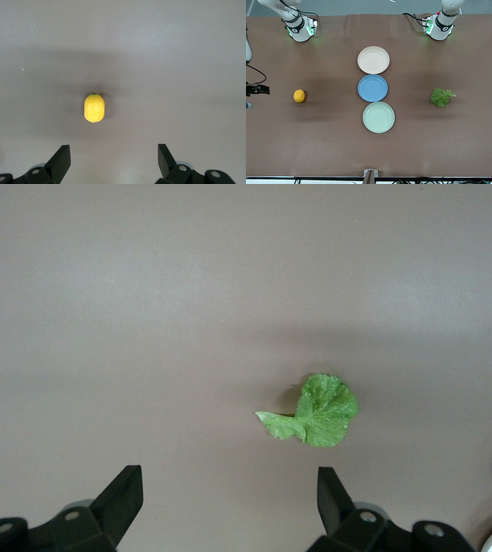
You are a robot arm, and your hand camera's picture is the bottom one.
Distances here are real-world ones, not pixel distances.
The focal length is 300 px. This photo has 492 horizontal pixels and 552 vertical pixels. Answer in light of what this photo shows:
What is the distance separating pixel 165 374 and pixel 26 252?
28.4cm

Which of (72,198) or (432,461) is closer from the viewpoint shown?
(72,198)

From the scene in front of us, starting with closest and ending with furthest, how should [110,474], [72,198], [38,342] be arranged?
[72,198] → [38,342] → [110,474]

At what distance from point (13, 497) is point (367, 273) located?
2.424 ft

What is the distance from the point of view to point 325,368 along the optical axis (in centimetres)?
50.4

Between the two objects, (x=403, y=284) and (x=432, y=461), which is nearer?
(x=403, y=284)

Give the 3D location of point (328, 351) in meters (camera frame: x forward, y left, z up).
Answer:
(0.498, -0.133, 0.033)

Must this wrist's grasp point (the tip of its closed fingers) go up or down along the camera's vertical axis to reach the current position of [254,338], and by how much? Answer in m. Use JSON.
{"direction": "up", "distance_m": 0.117}

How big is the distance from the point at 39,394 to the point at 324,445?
0.501 m

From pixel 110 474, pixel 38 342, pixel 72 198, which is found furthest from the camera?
pixel 110 474

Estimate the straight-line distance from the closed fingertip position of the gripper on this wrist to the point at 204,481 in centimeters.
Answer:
41.1

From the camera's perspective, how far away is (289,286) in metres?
0.476

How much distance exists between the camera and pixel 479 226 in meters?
0.460

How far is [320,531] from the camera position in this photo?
569 millimetres

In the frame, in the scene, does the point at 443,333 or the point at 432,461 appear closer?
the point at 443,333

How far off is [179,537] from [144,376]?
32.1 cm

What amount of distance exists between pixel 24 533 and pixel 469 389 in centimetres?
61.8

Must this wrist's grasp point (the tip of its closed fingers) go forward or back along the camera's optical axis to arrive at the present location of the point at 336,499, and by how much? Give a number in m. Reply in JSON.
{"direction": "back", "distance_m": 0.046}

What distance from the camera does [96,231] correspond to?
0.457m

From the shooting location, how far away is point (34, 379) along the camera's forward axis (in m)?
0.503

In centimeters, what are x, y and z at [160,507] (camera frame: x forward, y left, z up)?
(55.5, 16.5, -25.6)

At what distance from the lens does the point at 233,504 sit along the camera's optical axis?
21.83 inches

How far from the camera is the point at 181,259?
466 mm

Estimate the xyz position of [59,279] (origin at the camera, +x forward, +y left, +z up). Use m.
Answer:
(0.470, 0.301, 0.147)

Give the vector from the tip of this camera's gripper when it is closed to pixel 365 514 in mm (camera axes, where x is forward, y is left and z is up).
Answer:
(-60, -51, 12)

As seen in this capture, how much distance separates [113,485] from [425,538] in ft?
0.390

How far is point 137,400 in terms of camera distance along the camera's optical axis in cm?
51.2
